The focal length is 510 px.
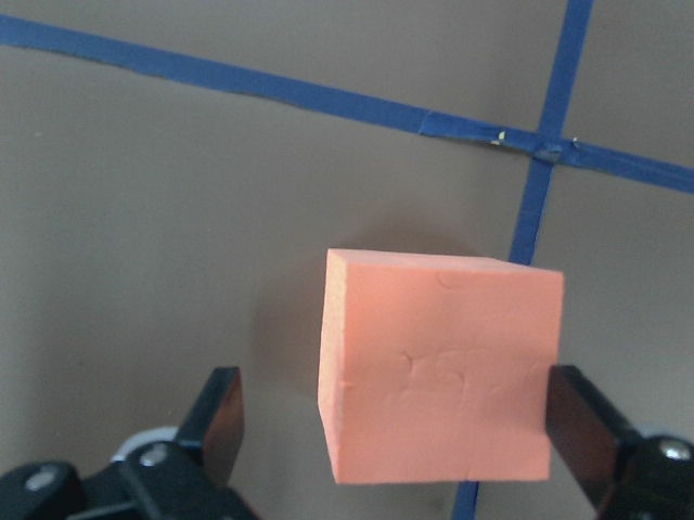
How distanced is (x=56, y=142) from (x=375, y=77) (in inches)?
4.58

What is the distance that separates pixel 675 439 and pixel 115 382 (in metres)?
0.176

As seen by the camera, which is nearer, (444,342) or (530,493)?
(444,342)

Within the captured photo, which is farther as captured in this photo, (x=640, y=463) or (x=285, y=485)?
(x=285, y=485)

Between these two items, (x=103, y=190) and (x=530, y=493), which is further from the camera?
(x=530, y=493)

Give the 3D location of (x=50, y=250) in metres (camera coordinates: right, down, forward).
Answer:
(-0.109, -0.003, 0.181)

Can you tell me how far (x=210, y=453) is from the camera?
116 mm

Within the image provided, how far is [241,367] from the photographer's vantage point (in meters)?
0.192

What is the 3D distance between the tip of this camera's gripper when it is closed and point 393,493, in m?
0.070

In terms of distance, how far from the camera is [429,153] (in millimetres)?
193

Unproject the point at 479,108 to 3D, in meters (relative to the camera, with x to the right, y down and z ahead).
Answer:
(0.047, -0.057, 0.193)

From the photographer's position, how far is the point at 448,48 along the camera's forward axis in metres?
0.190

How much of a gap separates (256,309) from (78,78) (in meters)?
0.103

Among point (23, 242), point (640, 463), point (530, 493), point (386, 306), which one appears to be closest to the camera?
point (640, 463)

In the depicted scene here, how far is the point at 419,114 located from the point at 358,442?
0.393 ft

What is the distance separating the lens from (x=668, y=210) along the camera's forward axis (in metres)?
0.205

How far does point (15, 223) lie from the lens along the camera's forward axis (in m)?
0.179

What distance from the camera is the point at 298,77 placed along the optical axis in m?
0.185

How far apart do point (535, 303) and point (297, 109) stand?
0.356 feet

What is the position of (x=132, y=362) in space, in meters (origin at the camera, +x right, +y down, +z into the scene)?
(-0.082, 0.039, 0.187)

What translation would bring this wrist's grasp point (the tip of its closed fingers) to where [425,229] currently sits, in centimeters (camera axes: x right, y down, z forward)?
(1.5, -5.0, 3.6)

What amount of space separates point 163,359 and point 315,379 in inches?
2.24

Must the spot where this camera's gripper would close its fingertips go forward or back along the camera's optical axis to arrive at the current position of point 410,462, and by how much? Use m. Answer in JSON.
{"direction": "back", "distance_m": 0.022}

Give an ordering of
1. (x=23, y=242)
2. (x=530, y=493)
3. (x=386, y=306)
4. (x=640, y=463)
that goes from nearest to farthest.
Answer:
(x=640, y=463), (x=386, y=306), (x=23, y=242), (x=530, y=493)

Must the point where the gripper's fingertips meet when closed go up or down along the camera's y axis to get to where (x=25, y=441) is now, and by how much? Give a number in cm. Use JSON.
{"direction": "down", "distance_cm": 2.9}

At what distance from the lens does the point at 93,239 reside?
18.3 centimetres

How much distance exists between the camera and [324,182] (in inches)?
7.46
